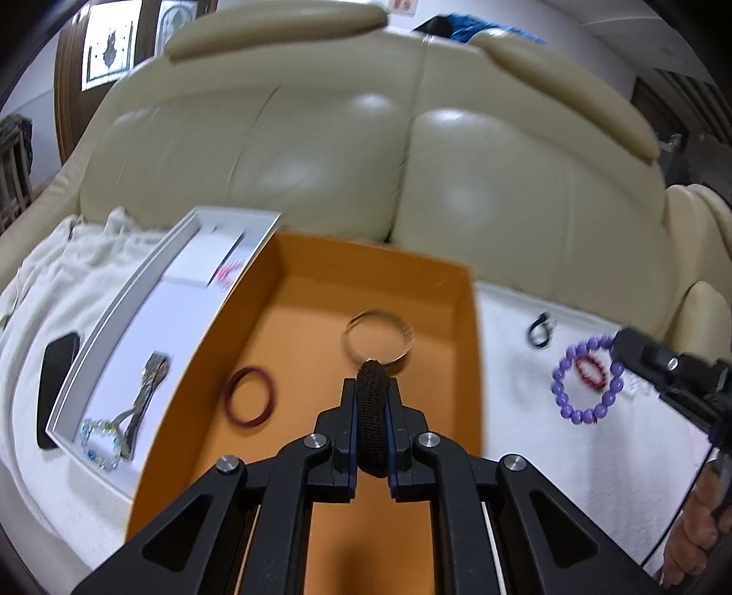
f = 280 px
### Report the depth value at point (380, 91). Measure in cm.
The camera is 37.9 centimetres from point (380, 91).

### Of point (314, 254) and point (512, 190), which has the smaller depth?
Point (314, 254) is closer to the camera.

### What's the camera depth reading for point (186, 219)? Measure in cm.
Somewhere near 30.7 centimetres.

### Based on this photo, what's the distance between point (314, 254) and point (190, 407)? Measure in cm.
It's about 18.6 centimetres.

### How much distance separates the camera from point (190, 407)? Measure in cm.
Somewhere near 16.1 centimetres.

